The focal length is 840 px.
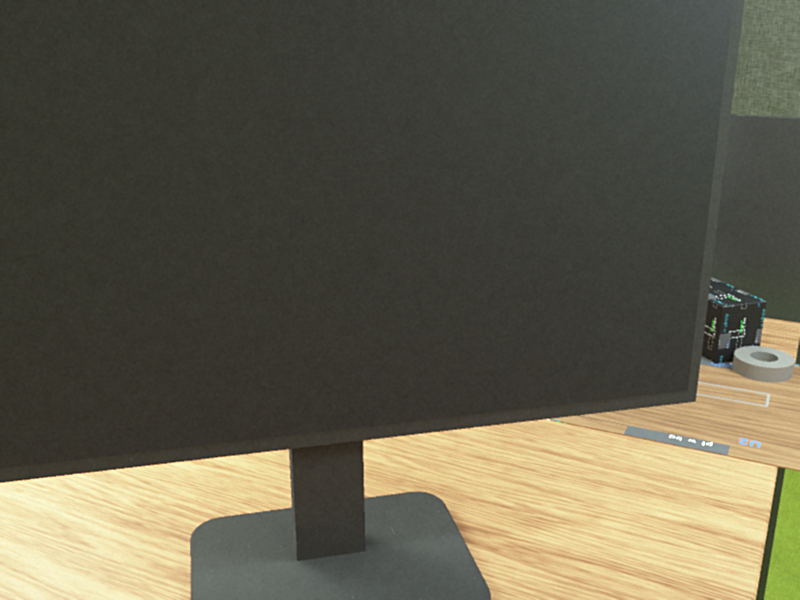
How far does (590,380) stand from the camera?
66.6 centimetres

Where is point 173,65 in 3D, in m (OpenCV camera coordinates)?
(-0.140, -0.145, 0.521)

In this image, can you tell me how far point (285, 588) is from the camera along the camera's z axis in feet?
2.088

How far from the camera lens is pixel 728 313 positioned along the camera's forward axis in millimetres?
1036

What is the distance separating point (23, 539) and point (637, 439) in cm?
59.0

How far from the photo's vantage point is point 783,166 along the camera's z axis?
1.259 metres

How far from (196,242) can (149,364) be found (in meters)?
0.092

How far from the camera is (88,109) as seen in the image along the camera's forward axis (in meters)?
0.518

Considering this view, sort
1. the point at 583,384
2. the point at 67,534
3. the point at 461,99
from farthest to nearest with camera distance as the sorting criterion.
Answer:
the point at 67,534
the point at 583,384
the point at 461,99

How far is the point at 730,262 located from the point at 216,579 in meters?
0.993

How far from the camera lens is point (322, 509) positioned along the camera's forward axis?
2.159 feet

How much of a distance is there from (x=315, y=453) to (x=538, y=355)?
7.32 inches

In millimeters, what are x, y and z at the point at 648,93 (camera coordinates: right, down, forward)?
(177, -147, 600)

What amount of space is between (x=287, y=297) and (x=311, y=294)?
17 millimetres

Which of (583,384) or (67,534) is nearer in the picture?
(583,384)

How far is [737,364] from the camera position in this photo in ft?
3.365

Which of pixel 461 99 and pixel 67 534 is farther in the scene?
pixel 67 534

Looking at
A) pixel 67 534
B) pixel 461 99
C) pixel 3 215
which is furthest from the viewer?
pixel 67 534

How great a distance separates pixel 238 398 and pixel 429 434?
328 millimetres

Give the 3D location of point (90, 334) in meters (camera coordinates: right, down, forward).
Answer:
(-0.206, 0.023, 0.562)

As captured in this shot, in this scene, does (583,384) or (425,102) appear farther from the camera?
(583,384)

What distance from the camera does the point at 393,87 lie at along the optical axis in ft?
1.828

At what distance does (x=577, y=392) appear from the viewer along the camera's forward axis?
0.667 m
